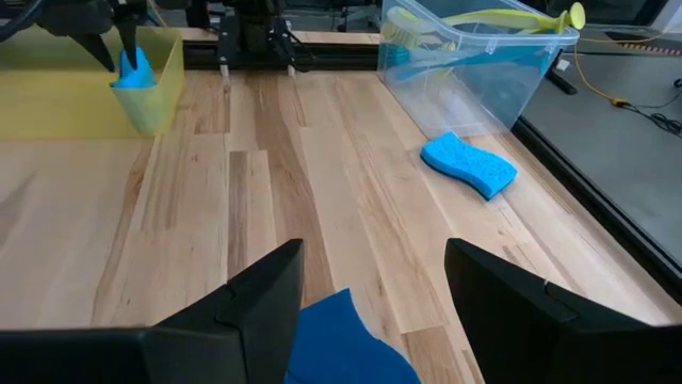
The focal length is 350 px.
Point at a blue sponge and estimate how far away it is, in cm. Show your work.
Position in the image: (467, 163)
Opposite edges: (430, 142), (505, 185)
Size in the image = √((505 − 430)² + (185 − 142)²) = 86 px
True size ≈ 10.5 cm
Distance = focal length × true size / size in the image = 350 × 10.5 / 86 = 42.7 cm
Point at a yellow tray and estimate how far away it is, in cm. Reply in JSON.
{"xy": [60, 101], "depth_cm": 37.0}
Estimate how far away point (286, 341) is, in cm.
8.5
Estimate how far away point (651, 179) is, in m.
2.019
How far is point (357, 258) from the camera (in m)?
0.321
